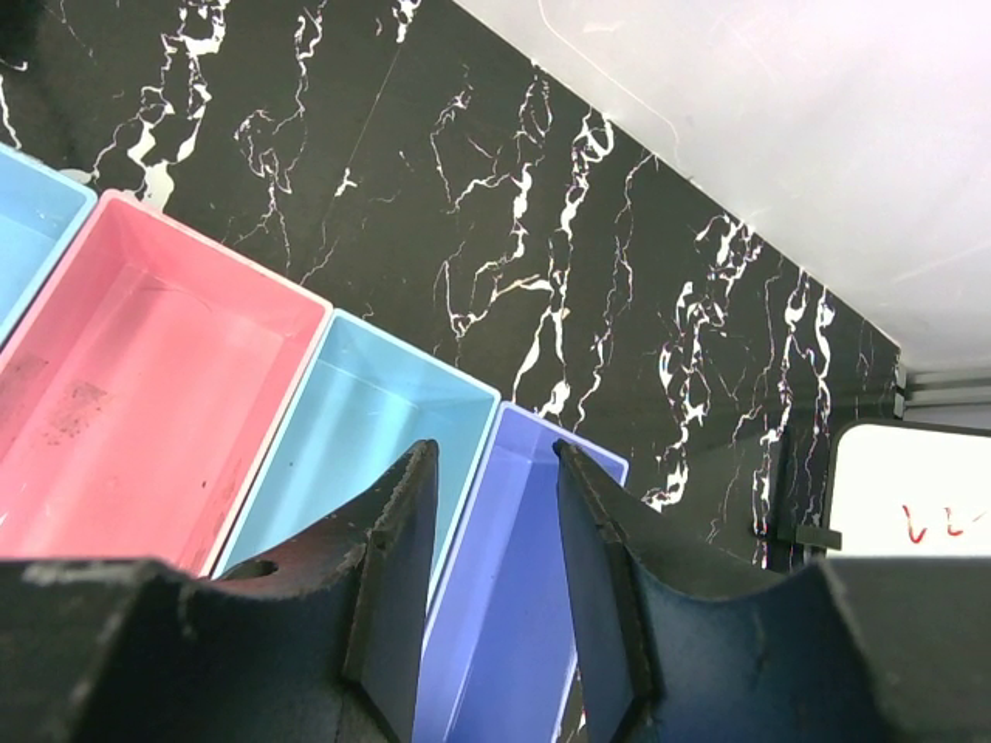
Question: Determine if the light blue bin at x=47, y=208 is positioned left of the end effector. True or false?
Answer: true

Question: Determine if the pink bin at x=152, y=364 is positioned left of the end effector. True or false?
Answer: true

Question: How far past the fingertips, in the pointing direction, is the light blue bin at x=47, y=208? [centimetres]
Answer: 8.5 centimetres

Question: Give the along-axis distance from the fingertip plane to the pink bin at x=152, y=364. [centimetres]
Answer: 7.7 centimetres

